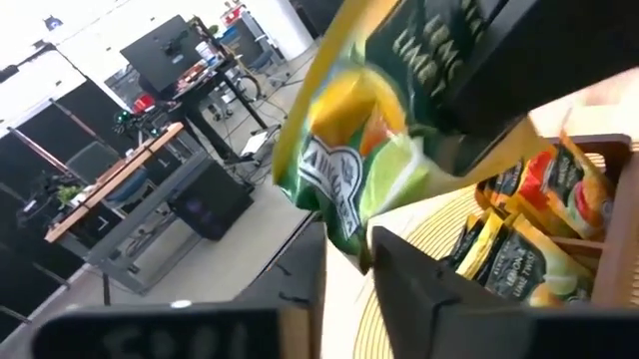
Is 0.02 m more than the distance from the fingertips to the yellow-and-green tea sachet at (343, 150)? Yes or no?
No

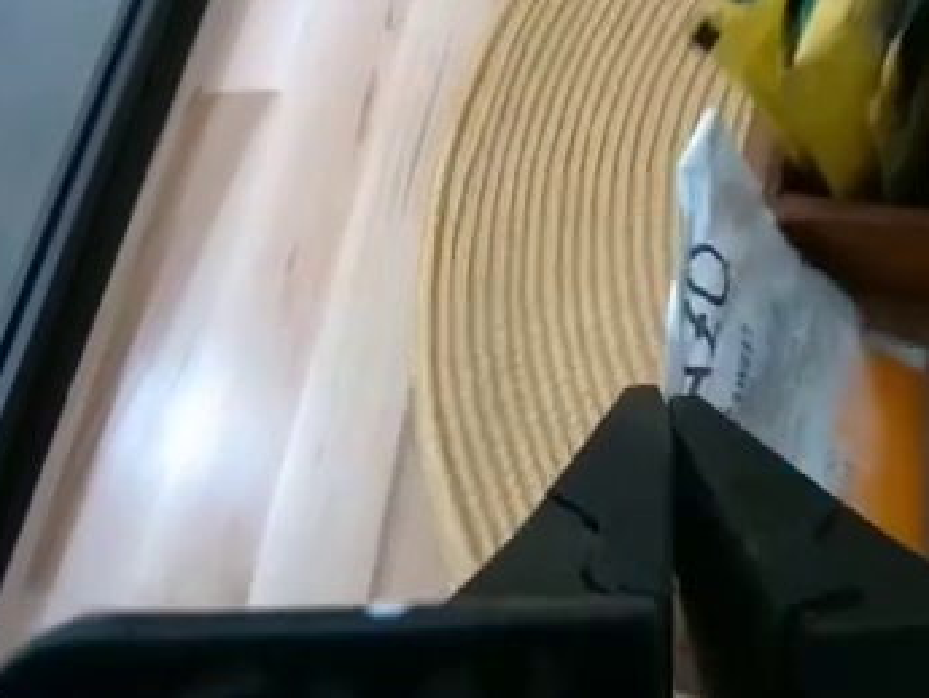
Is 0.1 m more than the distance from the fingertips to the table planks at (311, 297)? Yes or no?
No

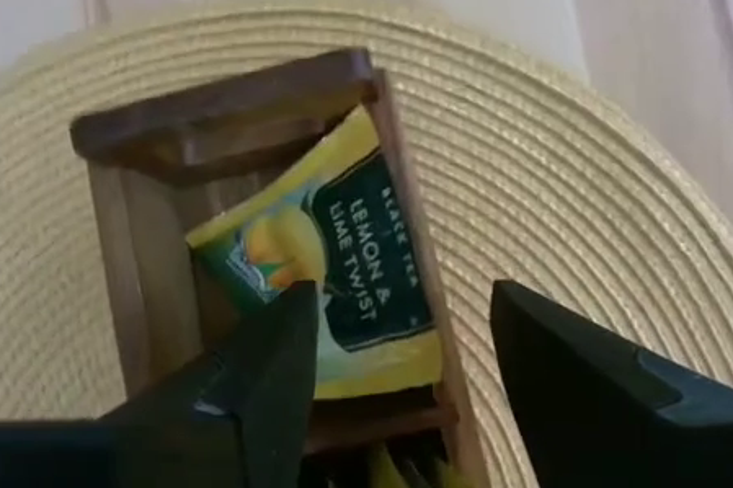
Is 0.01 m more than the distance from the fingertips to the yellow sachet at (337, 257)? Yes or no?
No

